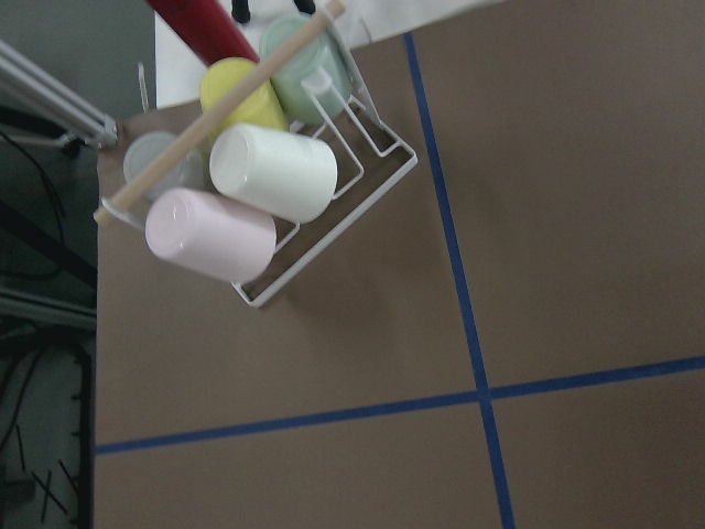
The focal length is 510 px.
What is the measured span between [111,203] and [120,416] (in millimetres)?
291

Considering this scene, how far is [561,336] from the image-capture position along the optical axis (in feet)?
1.45

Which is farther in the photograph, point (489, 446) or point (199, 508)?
point (199, 508)

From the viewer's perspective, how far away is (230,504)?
0.49 m

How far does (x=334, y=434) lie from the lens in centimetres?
47.8

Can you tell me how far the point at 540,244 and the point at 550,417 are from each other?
0.15 metres

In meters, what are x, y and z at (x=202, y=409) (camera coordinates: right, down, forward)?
(-0.156, 0.146, 0.528)

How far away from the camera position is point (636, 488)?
0.39 meters

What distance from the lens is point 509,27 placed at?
1.823ft

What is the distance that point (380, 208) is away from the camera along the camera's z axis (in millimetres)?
532

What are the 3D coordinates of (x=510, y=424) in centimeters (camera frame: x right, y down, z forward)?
(13.3, 13.3, 43.4)

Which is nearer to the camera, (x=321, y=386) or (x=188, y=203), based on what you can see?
(x=188, y=203)

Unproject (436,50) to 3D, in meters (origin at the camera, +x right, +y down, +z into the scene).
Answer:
(0.094, -0.244, 0.575)

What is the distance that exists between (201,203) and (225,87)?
104 millimetres

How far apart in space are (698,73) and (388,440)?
44.5 centimetres

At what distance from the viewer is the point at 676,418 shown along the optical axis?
15.68 inches

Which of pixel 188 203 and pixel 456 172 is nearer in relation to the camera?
pixel 188 203

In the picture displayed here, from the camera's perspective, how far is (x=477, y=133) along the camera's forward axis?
1.731 feet

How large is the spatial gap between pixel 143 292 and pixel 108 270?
0.06m

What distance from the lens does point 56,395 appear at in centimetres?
139.4

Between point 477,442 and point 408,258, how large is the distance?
0.18 meters

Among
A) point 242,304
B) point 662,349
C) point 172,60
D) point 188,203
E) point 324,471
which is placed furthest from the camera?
point 172,60

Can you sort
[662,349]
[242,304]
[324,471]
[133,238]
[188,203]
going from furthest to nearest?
[133,238]
[242,304]
[324,471]
[662,349]
[188,203]
